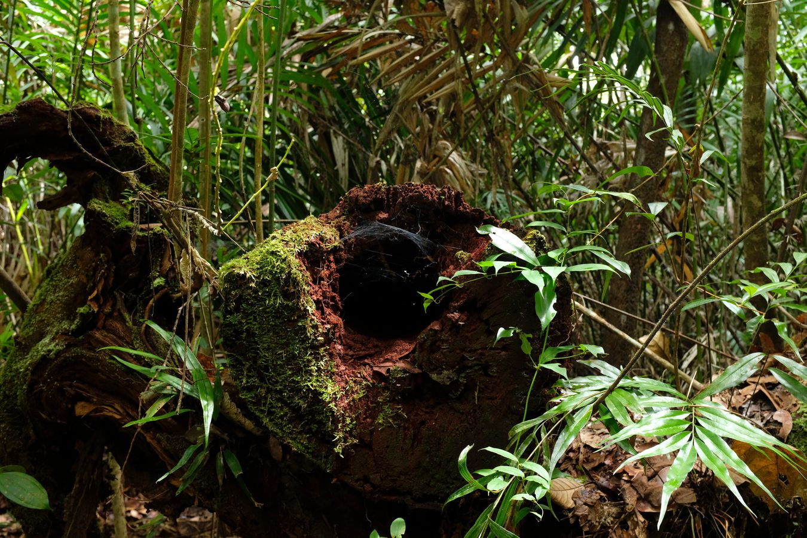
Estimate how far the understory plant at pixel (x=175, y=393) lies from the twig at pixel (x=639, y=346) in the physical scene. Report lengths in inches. 34.0 inches.
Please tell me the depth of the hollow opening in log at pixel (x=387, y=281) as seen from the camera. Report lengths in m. 1.388 metres.
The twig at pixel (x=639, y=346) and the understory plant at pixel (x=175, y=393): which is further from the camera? The twig.
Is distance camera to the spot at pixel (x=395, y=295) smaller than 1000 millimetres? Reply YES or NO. NO.
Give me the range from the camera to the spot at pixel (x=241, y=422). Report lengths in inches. 51.6 inches.
